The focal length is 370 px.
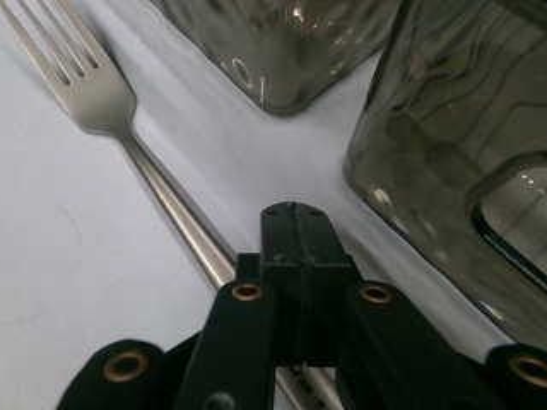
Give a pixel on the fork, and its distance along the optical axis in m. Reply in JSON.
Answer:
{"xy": [98, 96], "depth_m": 0.129}

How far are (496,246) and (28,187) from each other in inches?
5.34

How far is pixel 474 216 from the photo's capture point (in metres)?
0.086

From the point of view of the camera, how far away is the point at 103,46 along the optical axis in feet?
0.455

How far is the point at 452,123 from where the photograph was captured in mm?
73

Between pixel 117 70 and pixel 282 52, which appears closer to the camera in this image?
pixel 282 52

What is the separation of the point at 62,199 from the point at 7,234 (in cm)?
2.0

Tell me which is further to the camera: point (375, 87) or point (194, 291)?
point (194, 291)

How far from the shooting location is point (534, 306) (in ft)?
0.304

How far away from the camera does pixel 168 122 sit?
12.7 cm

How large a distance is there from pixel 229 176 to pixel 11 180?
0.074 m

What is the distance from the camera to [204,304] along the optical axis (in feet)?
0.348

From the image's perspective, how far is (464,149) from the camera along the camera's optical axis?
75 mm

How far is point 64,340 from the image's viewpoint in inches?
4.02

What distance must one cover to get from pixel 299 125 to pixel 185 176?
0.042 metres

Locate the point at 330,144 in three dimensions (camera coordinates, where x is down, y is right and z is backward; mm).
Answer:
(-20, 19, -125)

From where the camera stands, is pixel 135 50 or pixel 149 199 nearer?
pixel 149 199

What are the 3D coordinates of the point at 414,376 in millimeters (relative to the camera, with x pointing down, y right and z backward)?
(23, 19, -50)
